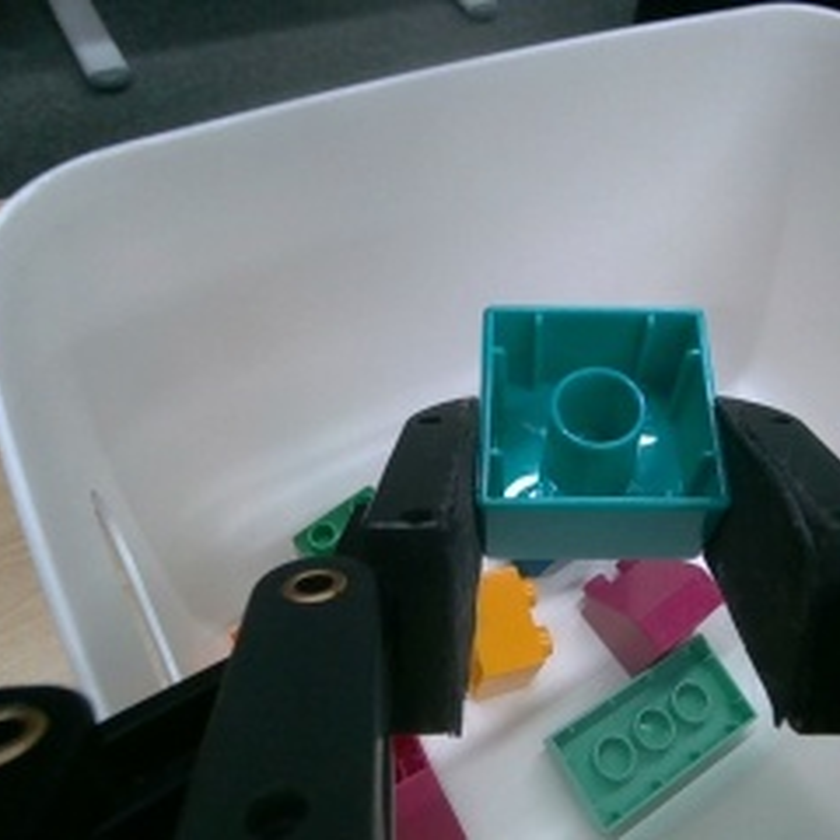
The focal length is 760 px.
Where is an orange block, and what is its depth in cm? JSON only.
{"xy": [509, 631], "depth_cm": 22.0}
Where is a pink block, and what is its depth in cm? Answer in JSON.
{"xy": [649, 614], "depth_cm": 23.7}
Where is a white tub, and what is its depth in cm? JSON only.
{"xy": [215, 264], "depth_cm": 18.9}
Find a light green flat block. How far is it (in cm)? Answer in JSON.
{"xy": [649, 729], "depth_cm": 23.9}
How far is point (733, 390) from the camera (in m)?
0.334
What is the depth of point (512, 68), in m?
0.197
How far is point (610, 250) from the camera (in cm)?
28.6
